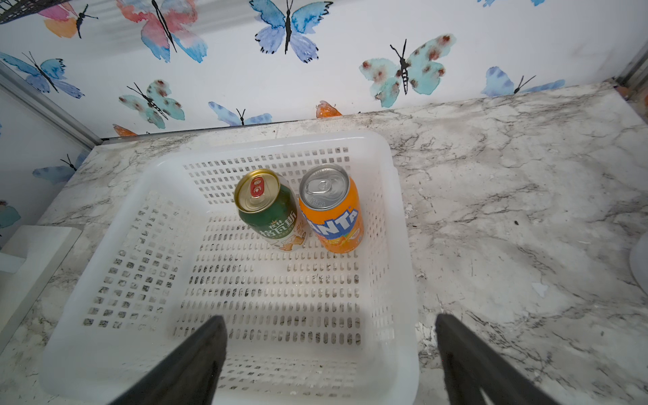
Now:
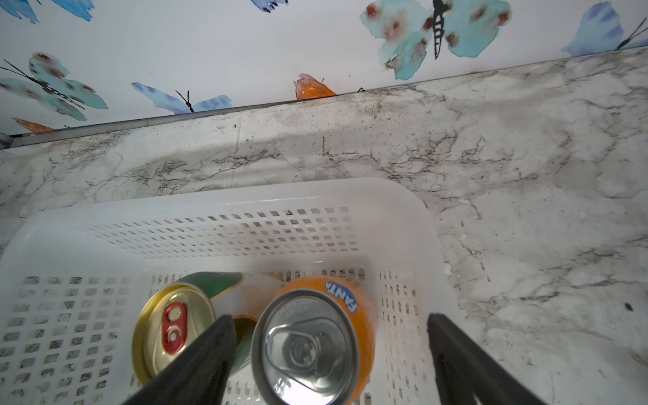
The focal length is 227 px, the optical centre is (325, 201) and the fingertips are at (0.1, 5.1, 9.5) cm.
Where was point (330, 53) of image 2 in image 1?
[340, 88]
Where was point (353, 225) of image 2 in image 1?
[350, 164]
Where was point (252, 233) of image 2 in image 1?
[290, 173]
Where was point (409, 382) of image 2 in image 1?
[377, 234]
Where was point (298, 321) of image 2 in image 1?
[321, 176]
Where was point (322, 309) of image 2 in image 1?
[333, 170]
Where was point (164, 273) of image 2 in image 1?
[219, 215]
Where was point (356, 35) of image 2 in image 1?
[355, 78]
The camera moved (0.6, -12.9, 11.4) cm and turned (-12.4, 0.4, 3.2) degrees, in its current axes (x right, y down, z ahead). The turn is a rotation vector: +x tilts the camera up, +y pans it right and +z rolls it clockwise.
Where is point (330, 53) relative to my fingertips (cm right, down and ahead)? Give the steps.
Same point in image 1: (340, 88)
Lens distortion: small, but non-square pixels can throw off triangulation
Depth by eye ≈ 25.8 cm
Right of the camera ≈ 0.6 cm
Down from the camera ≈ -15.7 cm
Offset = (right, down, depth) - fingertips = (0.6, -15.7, 25.8) - (0.1, 5.1, 9.5) = (0.5, -20.8, 16.3) cm
If I closed now, would that point be between the fingertips? no
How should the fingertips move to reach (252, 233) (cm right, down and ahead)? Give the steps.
Same point in image 1: (290, 173)
Lens distortion: small
Corrected for the turn = (290, 173) rotated by (12.4, -0.4, -3.2) degrees = (284, 123)
Parallax in y = 123 - 233 = -110 px
Pixels from centre = 123 - 201 = -78 px
Depth = (focal length * move down - pixels from centre * move ahead) / parallax = (227 * (-12.9) - (-78) * 11.4) / (-110) = (-2928.3 - (-889.2)) / (-110) = -2039.1 / (-110) = 18.5 cm
Right of the camera = (x - centre x) * depth / focal length = (252 - 325) * 18.5 / 227 = -5.9 cm
Down from the camera = (y - centre y) * depth / focal length = (233 - 201) * 18.5 / 227 = 2.6 cm
Offset = (right, down, depth) - fingertips = (-5.9, 2.6, 18.5) - (0.1, 5.1, 9.5) = (-6.0, -2.5, 9.0) cm
If I closed now, would that point be between the fingertips? no
